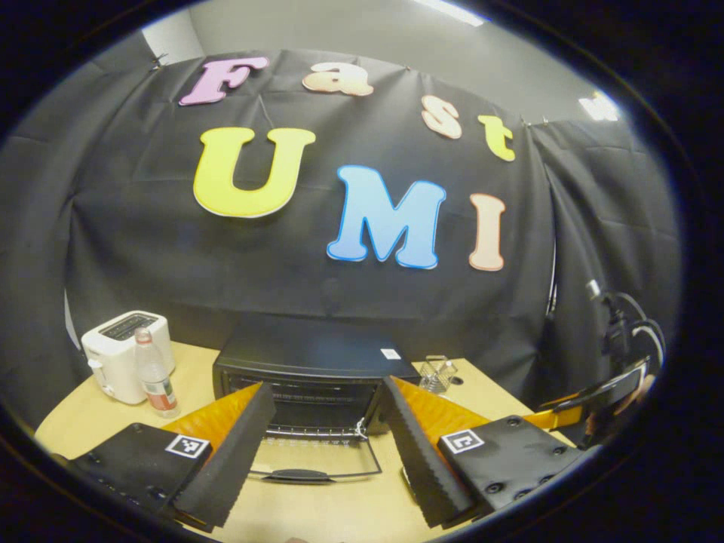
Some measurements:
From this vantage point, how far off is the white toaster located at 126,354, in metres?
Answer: 0.250
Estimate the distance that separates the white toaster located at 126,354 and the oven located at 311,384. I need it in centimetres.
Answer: 35.4
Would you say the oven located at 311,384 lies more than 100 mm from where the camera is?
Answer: Yes.
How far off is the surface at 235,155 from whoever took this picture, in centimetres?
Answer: 54.1
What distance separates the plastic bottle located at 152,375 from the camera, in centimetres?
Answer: 25.3
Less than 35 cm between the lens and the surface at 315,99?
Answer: No.
